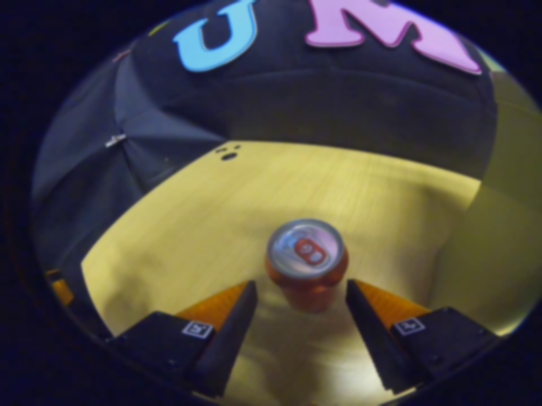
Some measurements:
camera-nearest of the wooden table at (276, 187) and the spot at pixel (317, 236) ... The spot at pixel (317, 236).
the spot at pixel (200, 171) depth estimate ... 53.3 cm.
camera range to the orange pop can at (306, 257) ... 10.5 cm.
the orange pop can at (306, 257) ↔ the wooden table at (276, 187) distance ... 26.9 cm.
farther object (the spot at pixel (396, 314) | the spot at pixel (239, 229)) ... The spot at pixel (239, 229).
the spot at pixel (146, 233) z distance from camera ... 33.1 cm.
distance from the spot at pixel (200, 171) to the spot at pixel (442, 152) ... 68.4 cm.
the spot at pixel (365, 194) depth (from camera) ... 28.7 cm.
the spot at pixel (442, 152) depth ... 26.2 cm.
